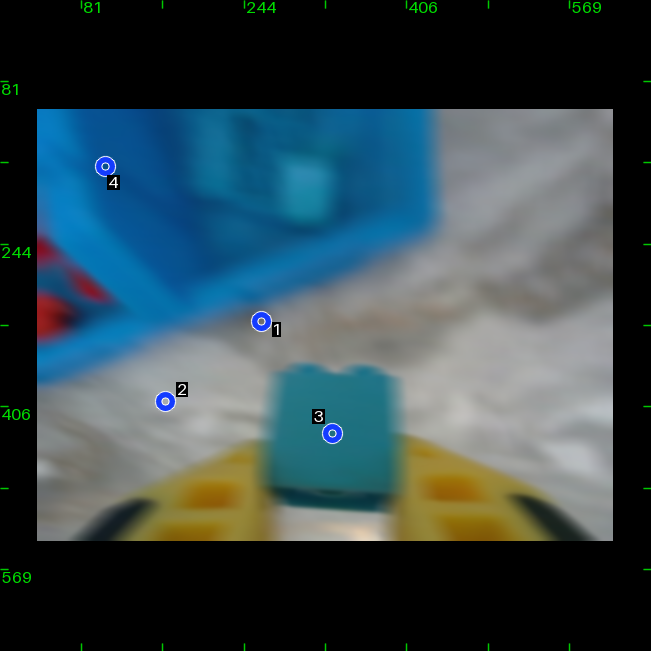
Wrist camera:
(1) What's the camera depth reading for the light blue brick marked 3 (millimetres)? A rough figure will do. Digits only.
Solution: 83
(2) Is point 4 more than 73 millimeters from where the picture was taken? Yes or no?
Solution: Yes.
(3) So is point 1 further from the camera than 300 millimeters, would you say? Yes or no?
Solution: No.
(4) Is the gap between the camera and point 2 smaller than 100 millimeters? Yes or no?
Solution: No.
